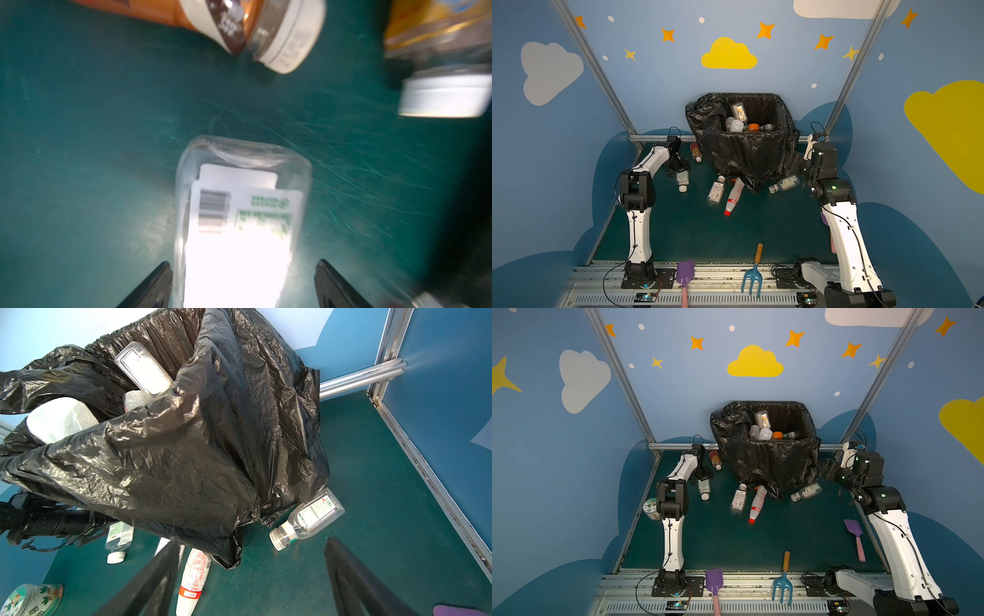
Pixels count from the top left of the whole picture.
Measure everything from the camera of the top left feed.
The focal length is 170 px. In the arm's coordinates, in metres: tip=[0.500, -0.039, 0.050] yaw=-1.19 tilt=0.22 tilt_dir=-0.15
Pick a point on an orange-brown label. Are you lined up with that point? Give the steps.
Orange-brown label: at (215, 15)
Where the gripper would land: (240, 266)
Offset right in the picture ≈ -0.009 m
Offset up in the picture ≈ 0.108 m
Picture right, in the arm's axes = (cos(yaw), sin(yaw)) = (cos(-1.19), sin(-1.19)) = (0.372, -0.928)
Picture up, in the arm's axes = (-sin(yaw), cos(yaw)) = (0.928, 0.372)
Move = offset right · picture right + offset up · picture up = -0.009 · (0.372, -0.928) + 0.108 · (0.928, 0.372) = (0.097, 0.049) m
Target = tip + move = (0.500, -0.039) + (0.097, 0.049) = (0.597, 0.010) m
Length of the move = √(0.097² + 0.049²) = 0.109 m
Lined up (within 0.02 m)? 0.109 ≥ 0.02, so no
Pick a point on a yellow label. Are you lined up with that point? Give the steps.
Yellow label: at (436, 22)
Where the gripper would land: (240, 266)
Offset right in the picture ≈ 0.084 m
Offset up in the picture ≈ 0.110 m
Picture right, in the arm's axes = (cos(yaw), sin(yaw)) = (cos(-1.19), sin(-1.19)) = (0.372, -0.928)
Picture up, in the arm's axes = (-sin(yaw), cos(yaw)) = (0.928, 0.372)
Move = offset right · picture right + offset up · picture up = 0.084 · (0.372, -0.928) + 0.110 · (0.928, 0.372) = (0.133, -0.037) m
Target = tip + move = (0.500, -0.039) + (0.133, -0.037) = (0.633, -0.076) m
Length of the move = √(0.133² + (-0.037)²) = 0.138 m
Lined up (within 0.02 m)? 0.138 ≥ 0.02, so no
